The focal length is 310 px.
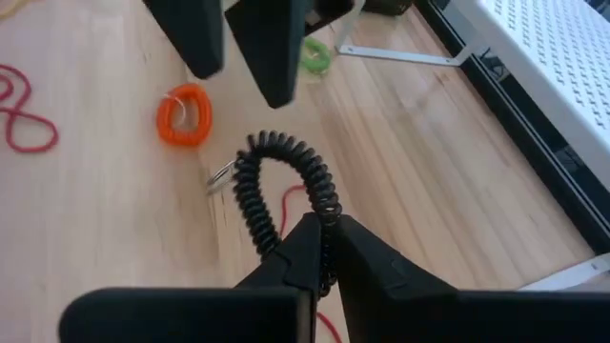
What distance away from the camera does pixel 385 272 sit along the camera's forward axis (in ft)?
0.215

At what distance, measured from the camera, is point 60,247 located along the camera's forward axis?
169 mm

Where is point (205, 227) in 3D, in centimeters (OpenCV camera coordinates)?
(-6.3, 3.5, 20.2)

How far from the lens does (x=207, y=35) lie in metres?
0.101

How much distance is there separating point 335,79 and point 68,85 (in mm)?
237

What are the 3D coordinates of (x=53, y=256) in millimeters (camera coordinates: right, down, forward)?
(-134, 45, 166)

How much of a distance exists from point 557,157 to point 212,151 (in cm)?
39.9

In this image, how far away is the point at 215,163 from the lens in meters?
0.229

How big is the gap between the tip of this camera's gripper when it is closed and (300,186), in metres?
0.136

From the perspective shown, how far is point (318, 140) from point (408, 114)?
0.130 metres

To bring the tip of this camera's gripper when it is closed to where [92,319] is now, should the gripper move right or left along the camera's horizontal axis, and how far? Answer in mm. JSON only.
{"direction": "left", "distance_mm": 34}

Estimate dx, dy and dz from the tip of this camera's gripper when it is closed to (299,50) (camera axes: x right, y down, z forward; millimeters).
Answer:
(-12, -74, 31)

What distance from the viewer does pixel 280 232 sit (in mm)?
218

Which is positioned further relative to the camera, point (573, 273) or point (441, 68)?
point (441, 68)

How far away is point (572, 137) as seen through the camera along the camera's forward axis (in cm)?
16.5

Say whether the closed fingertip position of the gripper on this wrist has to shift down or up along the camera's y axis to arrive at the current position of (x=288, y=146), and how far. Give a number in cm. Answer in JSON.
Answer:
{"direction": "up", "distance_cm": 2.7}

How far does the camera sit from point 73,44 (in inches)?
9.52

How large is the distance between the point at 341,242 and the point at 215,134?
0.179 metres

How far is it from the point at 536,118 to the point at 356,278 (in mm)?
433

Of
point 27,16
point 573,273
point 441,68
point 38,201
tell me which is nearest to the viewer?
point 38,201

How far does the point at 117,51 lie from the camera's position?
252 mm

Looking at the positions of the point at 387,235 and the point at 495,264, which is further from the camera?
the point at 495,264

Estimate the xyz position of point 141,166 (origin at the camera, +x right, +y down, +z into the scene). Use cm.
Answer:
(-10.9, -0.5, 20.9)

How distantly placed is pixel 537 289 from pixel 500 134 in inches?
7.91

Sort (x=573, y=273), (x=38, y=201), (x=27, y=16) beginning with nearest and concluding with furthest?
(x=38, y=201) < (x=27, y=16) < (x=573, y=273)

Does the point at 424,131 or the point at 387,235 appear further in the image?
the point at 424,131

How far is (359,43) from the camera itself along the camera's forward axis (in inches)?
15.35
